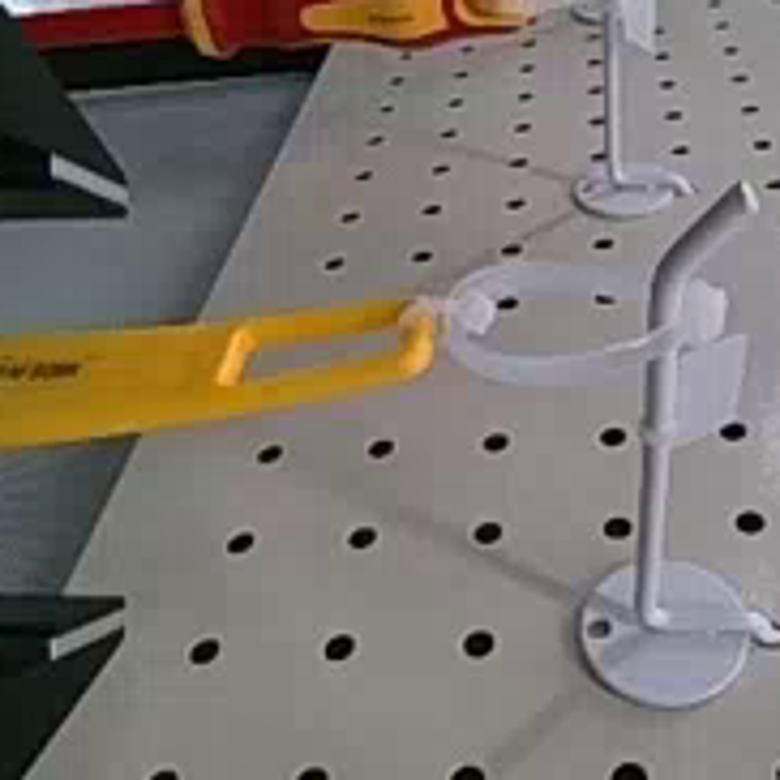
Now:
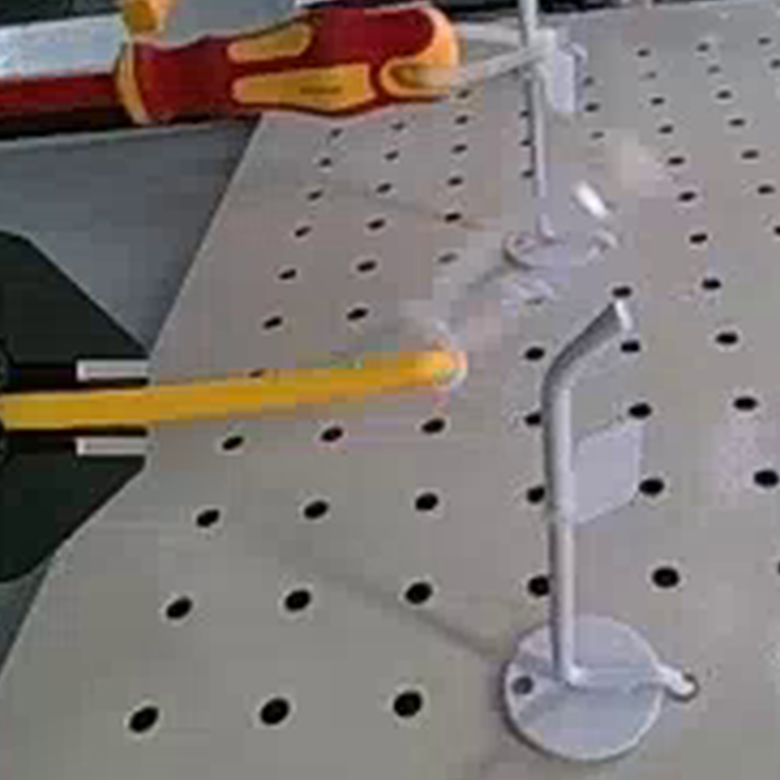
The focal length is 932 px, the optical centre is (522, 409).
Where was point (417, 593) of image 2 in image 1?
[487, 533]
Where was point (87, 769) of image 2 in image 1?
[148, 700]
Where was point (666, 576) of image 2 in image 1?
[750, 521]
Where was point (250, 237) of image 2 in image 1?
[311, 182]
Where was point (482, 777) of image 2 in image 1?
[558, 721]
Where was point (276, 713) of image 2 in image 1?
[341, 649]
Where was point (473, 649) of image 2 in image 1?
[546, 592]
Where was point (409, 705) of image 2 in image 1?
[480, 645]
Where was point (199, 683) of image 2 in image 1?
[260, 620]
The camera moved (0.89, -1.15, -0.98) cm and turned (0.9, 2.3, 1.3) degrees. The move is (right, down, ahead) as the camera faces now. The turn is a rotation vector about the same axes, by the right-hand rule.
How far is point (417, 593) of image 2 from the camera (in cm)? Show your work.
Match in image 1: (487, 533)
Lens distortion: small
Corrected for the turn = (487, 533) rotated by (-0.9, -2.3, -1.3) degrees = (452, 549)
Shift in y = 549 - 593 = -44 px
Pixels from centre = 549 - 409 = 140 px
Depth = (focal length * move down - pixels from centre * move ahead) / shift = (932 * (-1.15) - 140 * (-0.98)) / (-44) = (-1071.8 - (-137.2)) / (-44) = -934.6 / (-44) = 21.2 cm
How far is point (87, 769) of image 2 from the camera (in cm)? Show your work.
Match in image 1: (148, 700)
Lens distortion: small
Corrected for the turn = (148, 700) rotated by (-0.9, -2.3, -1.3) degrees = (109, 730)
Shift in y = 730 - 769 = -39 px
Pixels from centre = 730 - 409 = 321 px
Depth = (focal length * move down - pixels from centre * move ahead) / shift = (932 * (-1.15) - 321 * (-0.98)) / (-39) = (-1071.8 - (-314.58)) / (-39) = -757.22 / (-39) = 19.4 cm
